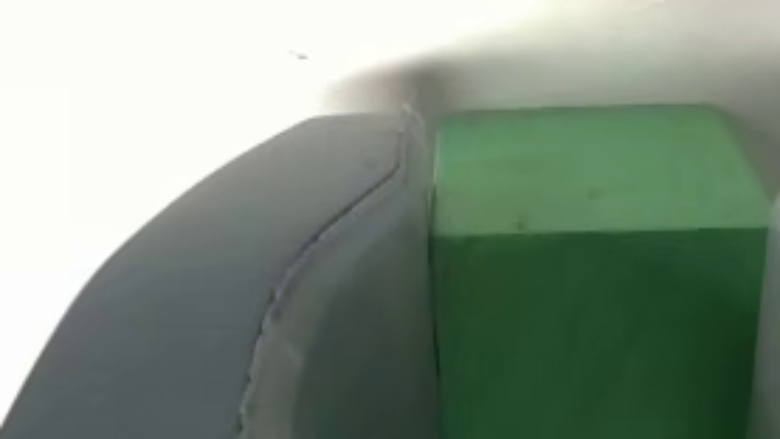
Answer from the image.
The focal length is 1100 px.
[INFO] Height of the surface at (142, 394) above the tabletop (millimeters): 84
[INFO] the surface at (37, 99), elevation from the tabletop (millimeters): 0
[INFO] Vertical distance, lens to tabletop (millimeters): 152
